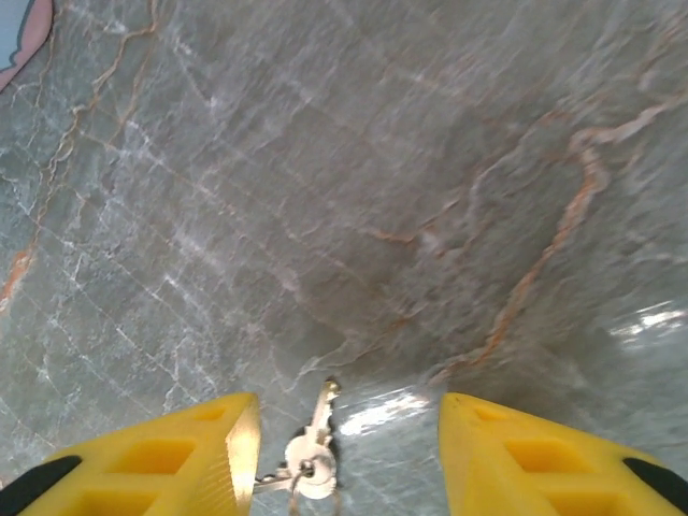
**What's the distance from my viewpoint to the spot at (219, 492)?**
68 millimetres

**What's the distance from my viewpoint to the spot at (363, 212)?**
93 millimetres

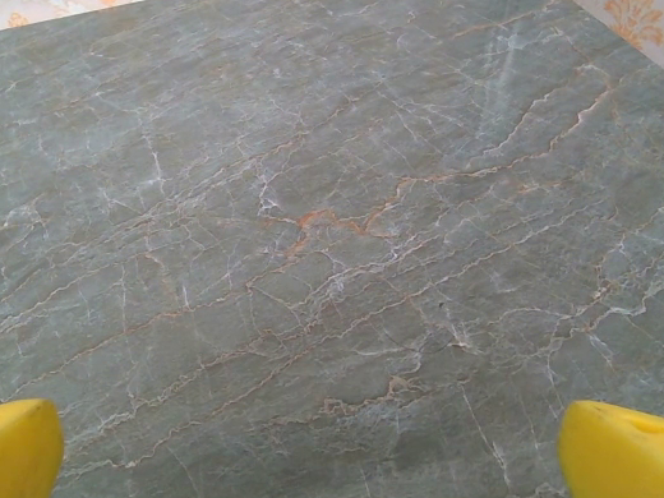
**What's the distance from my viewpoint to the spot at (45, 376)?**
179 millimetres

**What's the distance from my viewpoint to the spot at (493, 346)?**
177 millimetres

